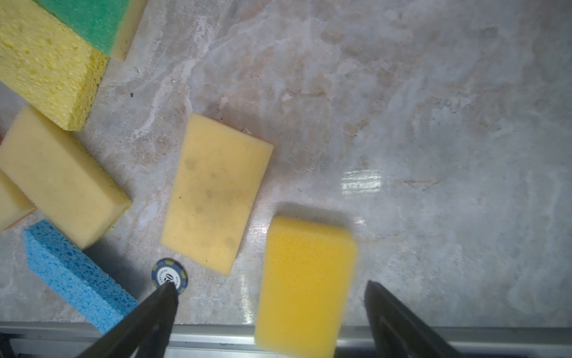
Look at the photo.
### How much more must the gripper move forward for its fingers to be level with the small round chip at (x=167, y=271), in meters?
Approx. 0.087 m

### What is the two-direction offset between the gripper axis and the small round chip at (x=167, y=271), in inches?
Left: 4.2 in, down: 3.5 in

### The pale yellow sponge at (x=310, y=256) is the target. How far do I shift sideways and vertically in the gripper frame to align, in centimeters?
Right: 3.3 cm, down: 3.5 cm

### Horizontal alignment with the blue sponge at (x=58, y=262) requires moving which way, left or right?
Left

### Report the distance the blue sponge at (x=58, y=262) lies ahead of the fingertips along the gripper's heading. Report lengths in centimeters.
Approx. 7.6 cm

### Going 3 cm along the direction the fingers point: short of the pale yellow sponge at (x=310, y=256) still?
Yes

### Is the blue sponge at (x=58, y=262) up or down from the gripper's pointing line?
Down

